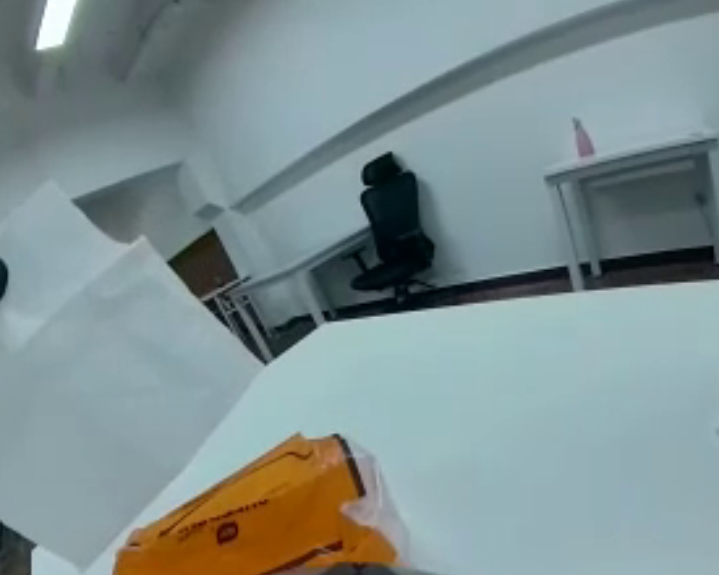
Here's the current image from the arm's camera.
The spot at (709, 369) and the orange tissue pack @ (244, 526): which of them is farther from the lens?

the spot at (709, 369)

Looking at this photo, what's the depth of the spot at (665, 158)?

roughly 1.30 meters

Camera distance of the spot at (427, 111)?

roughly 2.26 meters

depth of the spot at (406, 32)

roughly 2.07 meters

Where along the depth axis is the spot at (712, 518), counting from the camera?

roughly 0.11 meters

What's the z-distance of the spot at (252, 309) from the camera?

roughly 4.06 meters

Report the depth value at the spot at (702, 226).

roughly 1.59 meters

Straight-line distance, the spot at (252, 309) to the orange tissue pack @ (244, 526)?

roughly 4.06 meters

